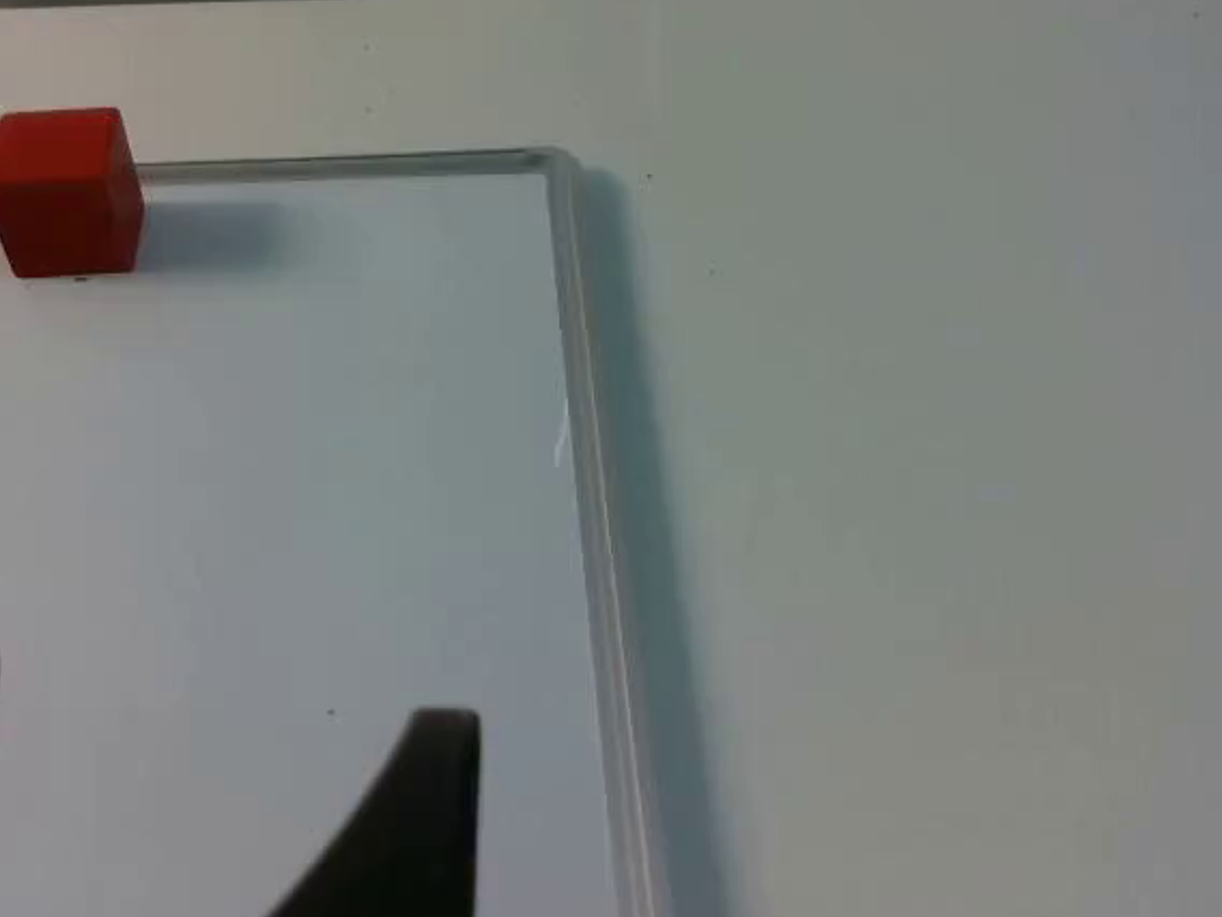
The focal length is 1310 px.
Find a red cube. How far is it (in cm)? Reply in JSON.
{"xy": [63, 190], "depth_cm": 51.8}
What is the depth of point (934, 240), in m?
0.572
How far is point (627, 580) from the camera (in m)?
0.454
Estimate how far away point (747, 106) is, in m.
0.639
